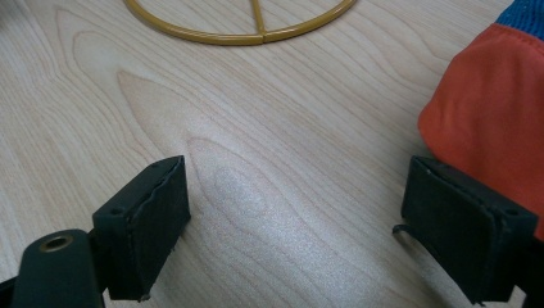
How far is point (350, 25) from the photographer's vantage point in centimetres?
15.2

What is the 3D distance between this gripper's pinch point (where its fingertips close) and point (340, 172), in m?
0.019

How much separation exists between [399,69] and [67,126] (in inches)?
6.08

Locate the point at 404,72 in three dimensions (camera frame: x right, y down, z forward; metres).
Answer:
(0.065, -0.040, 0.135)

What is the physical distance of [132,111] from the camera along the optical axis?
123 millimetres

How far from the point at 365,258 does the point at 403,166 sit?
4.1cm

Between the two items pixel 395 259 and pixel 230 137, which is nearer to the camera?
pixel 395 259

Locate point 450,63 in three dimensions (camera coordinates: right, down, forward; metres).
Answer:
(0.060, -0.030, 0.092)

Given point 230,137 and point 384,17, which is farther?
point 384,17

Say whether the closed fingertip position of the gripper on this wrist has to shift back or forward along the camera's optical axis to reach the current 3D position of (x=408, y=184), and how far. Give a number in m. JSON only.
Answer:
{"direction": "back", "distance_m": 0.026}

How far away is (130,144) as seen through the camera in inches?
4.52

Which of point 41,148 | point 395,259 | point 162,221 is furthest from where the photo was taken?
point 41,148

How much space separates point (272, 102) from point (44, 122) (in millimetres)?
100

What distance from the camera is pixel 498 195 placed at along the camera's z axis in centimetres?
6.4

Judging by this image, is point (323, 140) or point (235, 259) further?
point (323, 140)

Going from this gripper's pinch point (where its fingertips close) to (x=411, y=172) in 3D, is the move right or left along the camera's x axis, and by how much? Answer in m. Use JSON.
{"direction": "right", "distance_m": 0.034}

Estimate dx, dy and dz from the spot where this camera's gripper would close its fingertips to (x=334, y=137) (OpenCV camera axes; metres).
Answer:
(0.018, -0.015, 0.005)

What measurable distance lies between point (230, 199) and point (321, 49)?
90mm

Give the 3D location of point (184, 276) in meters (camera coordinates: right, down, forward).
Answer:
(-0.028, 0.040, 0.091)

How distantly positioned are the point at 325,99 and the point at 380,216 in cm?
5.6

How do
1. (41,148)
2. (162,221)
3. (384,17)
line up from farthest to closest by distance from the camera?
(384,17), (41,148), (162,221)

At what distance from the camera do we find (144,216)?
0.212ft

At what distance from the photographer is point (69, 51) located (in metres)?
0.141

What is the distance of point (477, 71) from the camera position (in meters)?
0.083

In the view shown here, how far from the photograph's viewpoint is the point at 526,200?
0.236ft

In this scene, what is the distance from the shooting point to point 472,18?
0.507ft

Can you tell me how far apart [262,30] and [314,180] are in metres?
0.089
